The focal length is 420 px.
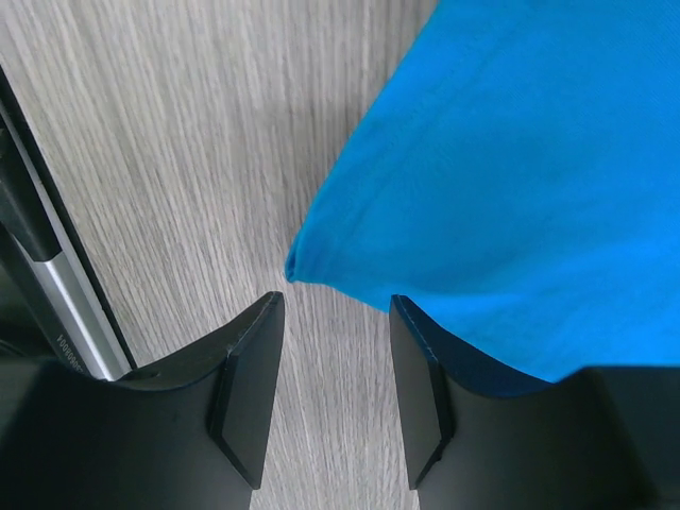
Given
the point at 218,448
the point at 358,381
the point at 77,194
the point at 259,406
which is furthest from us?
the point at 358,381

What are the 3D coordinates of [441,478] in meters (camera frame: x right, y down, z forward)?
(0.018, 0.041, 0.075)

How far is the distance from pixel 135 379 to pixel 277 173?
0.090 meters

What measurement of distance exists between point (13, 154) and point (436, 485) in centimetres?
17.3

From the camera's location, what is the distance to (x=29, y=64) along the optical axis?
12.9cm

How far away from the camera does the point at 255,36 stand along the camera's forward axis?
0.394ft

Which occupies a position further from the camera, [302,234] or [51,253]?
[51,253]

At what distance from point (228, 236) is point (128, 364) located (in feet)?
0.368

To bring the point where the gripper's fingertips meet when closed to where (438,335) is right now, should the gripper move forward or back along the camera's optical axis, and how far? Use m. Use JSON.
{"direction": "back", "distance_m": 0.045}

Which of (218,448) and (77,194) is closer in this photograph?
(218,448)

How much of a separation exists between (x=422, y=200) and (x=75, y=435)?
12.1 cm

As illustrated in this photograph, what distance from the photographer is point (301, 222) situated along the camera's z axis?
156mm

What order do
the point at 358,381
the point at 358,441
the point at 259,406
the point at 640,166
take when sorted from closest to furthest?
1. the point at 259,406
2. the point at 640,166
3. the point at 358,381
4. the point at 358,441

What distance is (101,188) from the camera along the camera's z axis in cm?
15.3

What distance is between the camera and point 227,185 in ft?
0.488

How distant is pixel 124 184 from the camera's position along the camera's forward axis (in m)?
0.152

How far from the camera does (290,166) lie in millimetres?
143

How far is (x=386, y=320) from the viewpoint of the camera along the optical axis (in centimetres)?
18.0

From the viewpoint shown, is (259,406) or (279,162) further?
(279,162)

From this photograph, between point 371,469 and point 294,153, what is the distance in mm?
201

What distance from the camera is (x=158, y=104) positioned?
134mm

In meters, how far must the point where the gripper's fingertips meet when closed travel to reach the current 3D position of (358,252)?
0.022

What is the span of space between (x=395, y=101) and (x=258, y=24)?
0.045 meters

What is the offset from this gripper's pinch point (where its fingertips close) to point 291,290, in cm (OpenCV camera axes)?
(-1.8, -0.3, 2.5)

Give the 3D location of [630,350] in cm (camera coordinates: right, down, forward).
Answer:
(12.4, 4.1, 17.7)

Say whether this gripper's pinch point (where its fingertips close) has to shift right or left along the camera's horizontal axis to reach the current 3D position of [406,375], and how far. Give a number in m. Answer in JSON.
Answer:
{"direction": "right", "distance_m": 0.020}

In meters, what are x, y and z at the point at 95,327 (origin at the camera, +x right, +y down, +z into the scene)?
(-0.119, 0.035, 0.199)
